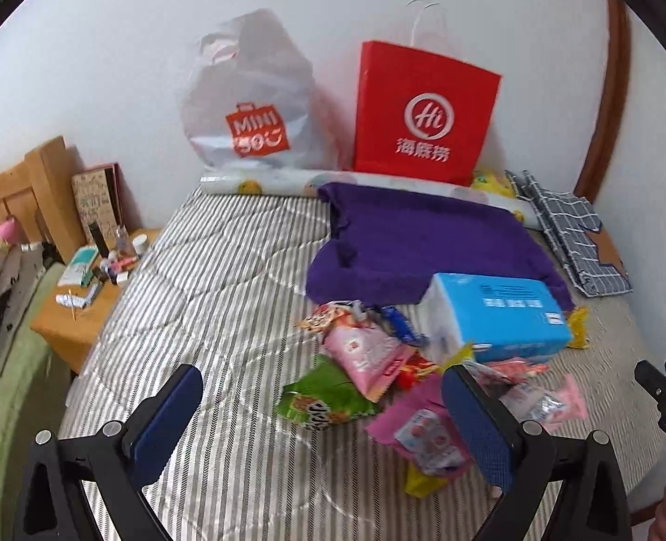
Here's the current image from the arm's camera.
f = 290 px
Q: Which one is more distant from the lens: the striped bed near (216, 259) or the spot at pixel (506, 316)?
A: The striped bed near (216, 259)
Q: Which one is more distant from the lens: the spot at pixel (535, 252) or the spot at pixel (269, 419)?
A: The spot at pixel (535, 252)
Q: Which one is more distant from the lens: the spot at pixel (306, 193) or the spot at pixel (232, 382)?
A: The spot at pixel (306, 193)
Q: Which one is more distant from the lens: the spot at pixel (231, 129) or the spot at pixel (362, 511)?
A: The spot at pixel (231, 129)
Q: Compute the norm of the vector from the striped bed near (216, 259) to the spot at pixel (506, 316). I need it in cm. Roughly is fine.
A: 32 cm
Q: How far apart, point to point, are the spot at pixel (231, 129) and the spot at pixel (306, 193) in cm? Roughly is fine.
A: 16 cm
